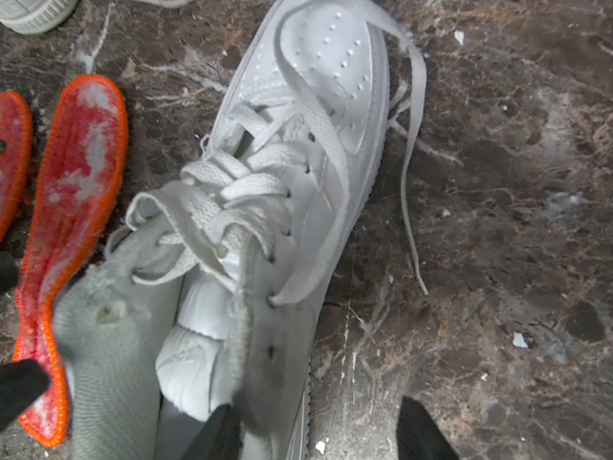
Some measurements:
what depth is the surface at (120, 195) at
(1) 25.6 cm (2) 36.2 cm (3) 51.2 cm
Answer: (1) 25.6 cm
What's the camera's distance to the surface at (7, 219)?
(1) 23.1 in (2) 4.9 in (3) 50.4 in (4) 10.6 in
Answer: (4) 10.6 in
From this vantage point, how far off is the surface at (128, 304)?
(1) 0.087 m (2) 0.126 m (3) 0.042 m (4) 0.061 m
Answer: (2) 0.126 m
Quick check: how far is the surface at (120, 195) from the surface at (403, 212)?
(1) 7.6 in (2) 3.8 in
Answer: (1) 7.6 in
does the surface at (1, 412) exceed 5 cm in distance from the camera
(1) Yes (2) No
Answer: (1) Yes
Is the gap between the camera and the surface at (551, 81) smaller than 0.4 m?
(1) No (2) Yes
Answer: (2) Yes
